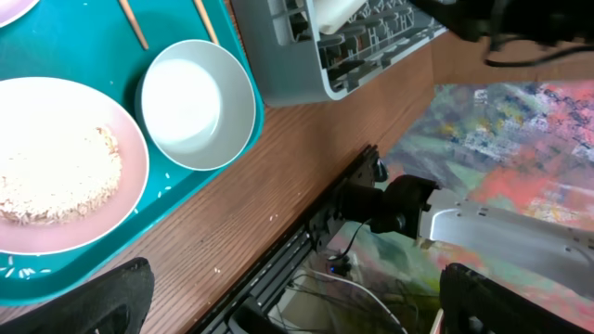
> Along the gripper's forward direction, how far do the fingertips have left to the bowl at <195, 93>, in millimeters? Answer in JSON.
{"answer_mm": 250}
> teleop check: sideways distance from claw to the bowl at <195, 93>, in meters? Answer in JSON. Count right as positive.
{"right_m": -0.109}
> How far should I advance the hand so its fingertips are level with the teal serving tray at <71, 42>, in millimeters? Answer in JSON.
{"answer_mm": 187}
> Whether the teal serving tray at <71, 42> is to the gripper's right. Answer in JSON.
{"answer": false}
